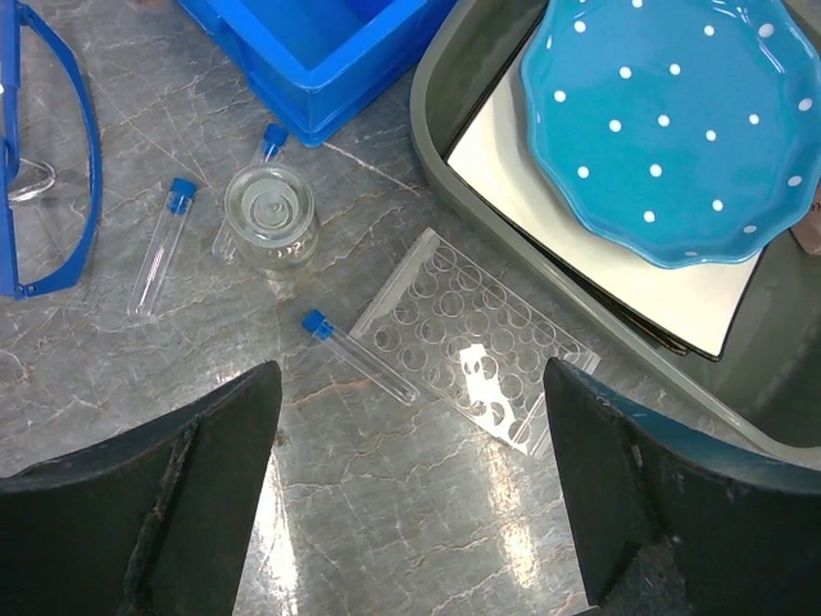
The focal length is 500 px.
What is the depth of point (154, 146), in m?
0.298
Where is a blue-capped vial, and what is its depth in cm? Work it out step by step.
Position in the image: (361, 358)
Edge pixels: (305, 315), (416, 400)
Size in the image = √((416 − 305)² + (400 − 315)²) = 140 px
Real size ≈ 8.5 cm
Distance = focal length × real size ÷ size in the image = 500 × 8.5 ÷ 140 = 30.4 cm
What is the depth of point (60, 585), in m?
0.061
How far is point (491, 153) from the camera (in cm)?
30.2
